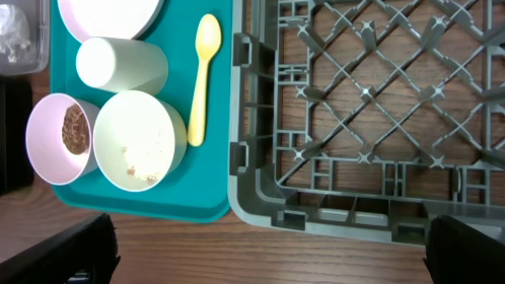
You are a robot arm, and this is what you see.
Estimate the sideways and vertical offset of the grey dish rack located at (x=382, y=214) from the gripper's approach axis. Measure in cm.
right by 9.6, down by 12.7

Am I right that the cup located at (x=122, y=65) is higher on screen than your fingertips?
yep

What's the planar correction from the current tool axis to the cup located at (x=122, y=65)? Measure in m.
left by 0.167, down by 0.034

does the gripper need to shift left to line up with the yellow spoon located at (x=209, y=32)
yep

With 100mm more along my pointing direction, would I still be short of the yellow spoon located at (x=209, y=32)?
yep

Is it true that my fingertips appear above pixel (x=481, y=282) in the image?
yep

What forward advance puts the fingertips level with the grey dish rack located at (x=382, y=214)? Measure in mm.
149

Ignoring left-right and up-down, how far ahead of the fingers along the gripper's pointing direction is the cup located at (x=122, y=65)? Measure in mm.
279

